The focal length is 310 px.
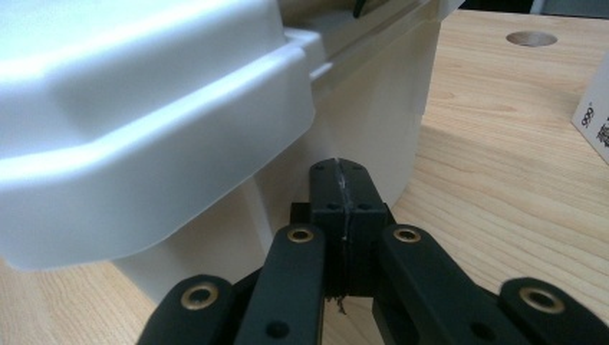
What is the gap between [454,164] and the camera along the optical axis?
0.728ft

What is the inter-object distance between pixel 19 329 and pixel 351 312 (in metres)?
0.178

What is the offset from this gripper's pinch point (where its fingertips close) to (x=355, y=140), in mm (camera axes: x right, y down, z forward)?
(12, -19, 11)

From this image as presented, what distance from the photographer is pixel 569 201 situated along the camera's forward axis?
0.187 m

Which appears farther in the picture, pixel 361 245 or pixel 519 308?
pixel 361 245

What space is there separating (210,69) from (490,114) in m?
0.269

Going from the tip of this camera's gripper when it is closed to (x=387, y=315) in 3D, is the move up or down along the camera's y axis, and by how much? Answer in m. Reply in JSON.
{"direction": "down", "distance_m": 0.027}

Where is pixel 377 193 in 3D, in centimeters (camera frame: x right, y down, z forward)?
(2.0, 0.6, 8.3)

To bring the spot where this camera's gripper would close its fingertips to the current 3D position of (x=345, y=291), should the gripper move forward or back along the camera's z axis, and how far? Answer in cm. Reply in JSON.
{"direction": "back", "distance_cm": 3.1}

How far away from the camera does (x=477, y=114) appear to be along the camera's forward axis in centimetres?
26.4

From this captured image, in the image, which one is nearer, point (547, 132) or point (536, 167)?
point (536, 167)

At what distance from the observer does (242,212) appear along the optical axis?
0.276ft

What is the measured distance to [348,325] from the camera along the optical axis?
5.90 inches

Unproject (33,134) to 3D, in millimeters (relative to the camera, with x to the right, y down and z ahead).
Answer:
(-40, -6, 46)

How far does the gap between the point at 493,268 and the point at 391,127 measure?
91 mm

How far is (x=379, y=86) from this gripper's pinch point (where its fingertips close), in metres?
0.046

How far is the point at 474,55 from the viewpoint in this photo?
346mm

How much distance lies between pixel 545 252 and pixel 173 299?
0.188 metres

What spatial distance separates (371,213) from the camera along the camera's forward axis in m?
0.076

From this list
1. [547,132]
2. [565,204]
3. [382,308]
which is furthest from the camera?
[547,132]

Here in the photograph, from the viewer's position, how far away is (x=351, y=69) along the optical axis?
92mm

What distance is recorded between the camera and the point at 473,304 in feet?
0.171

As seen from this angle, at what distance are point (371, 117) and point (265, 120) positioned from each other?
70 mm

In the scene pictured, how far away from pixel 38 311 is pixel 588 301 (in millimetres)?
285

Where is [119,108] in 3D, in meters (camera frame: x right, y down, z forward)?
(-0.030, -0.010, 0.050)

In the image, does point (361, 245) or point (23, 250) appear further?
point (361, 245)

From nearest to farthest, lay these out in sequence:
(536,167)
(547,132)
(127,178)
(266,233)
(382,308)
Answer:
(127,178) → (382,308) → (266,233) → (536,167) → (547,132)
